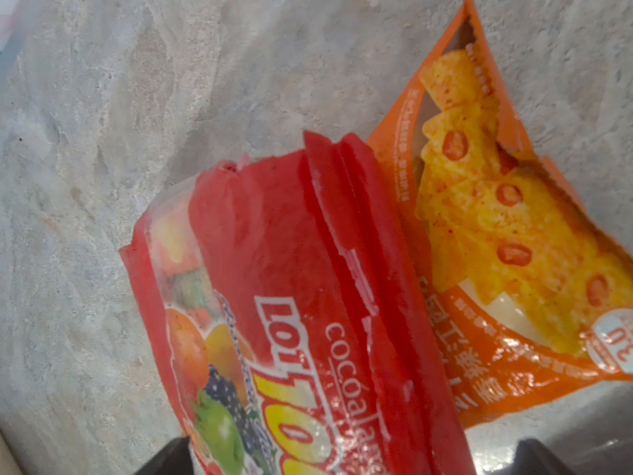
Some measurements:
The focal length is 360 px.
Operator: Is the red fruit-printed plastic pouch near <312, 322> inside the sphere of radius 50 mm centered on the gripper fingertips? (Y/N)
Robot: Y
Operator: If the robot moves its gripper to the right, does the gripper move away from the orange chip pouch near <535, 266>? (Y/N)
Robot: N
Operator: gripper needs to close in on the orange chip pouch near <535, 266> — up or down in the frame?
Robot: up
